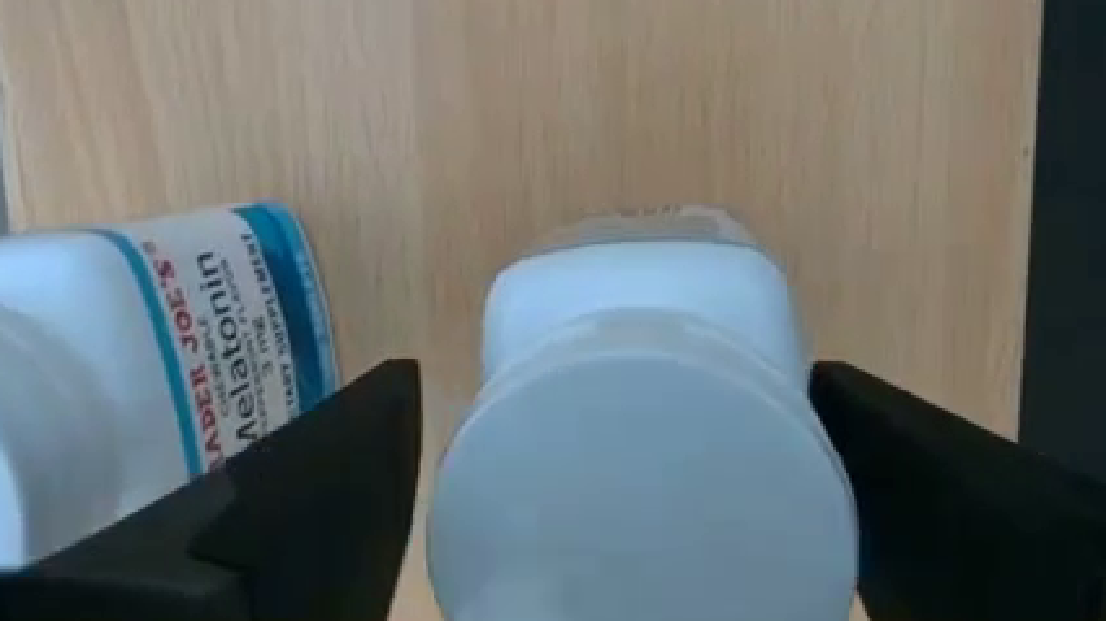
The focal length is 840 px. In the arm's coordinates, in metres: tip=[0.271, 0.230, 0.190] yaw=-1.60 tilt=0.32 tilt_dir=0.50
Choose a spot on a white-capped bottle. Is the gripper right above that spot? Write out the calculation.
White-capped bottle: pixel (642, 476)
Spot straight below the gripper: (621, 409)
Gap right in the picture ≈ 0.005 m
Gap up in the picture ≈ 0.004 m
Picture right, in the arm's axes = (cos(yaw), sin(yaw)) = (cos(-1.60), sin(-1.60)) = (-0.029, -1.000)
Picture up, in the arm's axes = (-sin(yaw), cos(yaw)) = (1.000, -0.029)
Move = gap right * picture right + gap up * picture up = 0.005 * (-0.029, -1.000) + 0.004 * (1.000, -0.029) = (0.004, -0.005) m
Target = tip + move = (0.271, 0.230) + (0.004, -0.005) = (0.275, 0.225) m
Length of the move = sqrt(0.004^2 + (-0.005)^2) = 0.006 m
Lined up (within 0.02 m)? 0.006 < 0.02, so yes
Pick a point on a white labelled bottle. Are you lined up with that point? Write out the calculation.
White labelled bottle: pixel (19, 385)
Spot straight below the gripper: (621, 409)
Gap right in the picture ≈ -0.061 m
Gap up in the picture ≈ 0.008 m
Picture right, in the arm's axes = (cos(yaw), sin(yaw)) = (cos(-1.60), sin(-1.60)) = (-0.029, -1.000)
Picture up, in the arm's axes = (-sin(yaw), cos(yaw)) = (1.000, -0.029)
Move = gap right * picture right + gap up * picture up = -0.061 * (-0.029, -1.000) + 0.008 * (1.000, -0.029) = (0.010, 0.061) m
Target = tip + move = (0.271, 0.230) + (0.010, 0.061) = (0.281, 0.291) m
Length of the move = sqrt(0.010^2 + 0.061^2) = 0.062 m
Lined up (within 0.02 m)? 0.062 >= 0.02, so no
